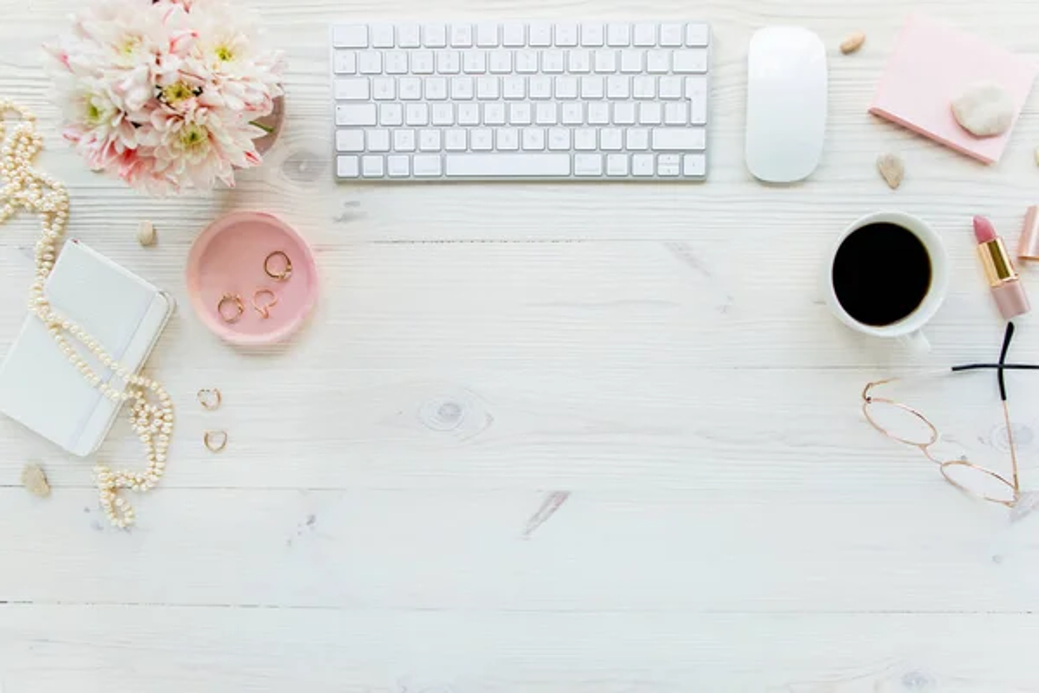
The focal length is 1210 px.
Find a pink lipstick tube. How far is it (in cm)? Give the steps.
Pixel: (1000, 271)
Endpoints: (979, 217), (1017, 316)
Size in pixels = sqrt((1017 - 979)^2 + (316 - 217)^2) = 106 px
Actual size ≈ 7.8 cm
Depth = focal length * actual size / size in pixels = 1210 * 7.8 / 106 = 89.0 cm
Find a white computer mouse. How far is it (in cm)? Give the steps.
Pixel: (785, 103)
Endpoints: (781, 182), (788, 26)
Size in pixels = sqrt((788 - 781)^2 + (182 - 26)^2) = 156 px
Actual size ≈ 11.4 cm
Depth = focal length * actual size / size in pixels = 1210 * 11.4 / 156 = 88.4 cm
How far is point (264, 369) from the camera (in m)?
0.917
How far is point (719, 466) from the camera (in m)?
0.916
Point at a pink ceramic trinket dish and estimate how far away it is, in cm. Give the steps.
Pixel: (248, 276)
Endpoints: (217, 220), (288, 336)
Size in pixels = sqrt((288 - 217)^2 + (336 - 220)^2) = 136 px
Actual size ≈ 10.2 cm
Depth = focal length * actual size / size in pixels = 1210 * 10.2 / 136 = 90.8 cm
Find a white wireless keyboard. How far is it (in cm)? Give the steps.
Pixel: (520, 101)
Endpoints: (336, 101), (707, 101)
Size in pixels = 707 - 336 = 371 px
Actual size ≈ 27.4 cm
Depth = focal length * actual size / size in pixels = 1210 * 27.4 / 371 = 89.4 cm
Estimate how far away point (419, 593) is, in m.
0.925
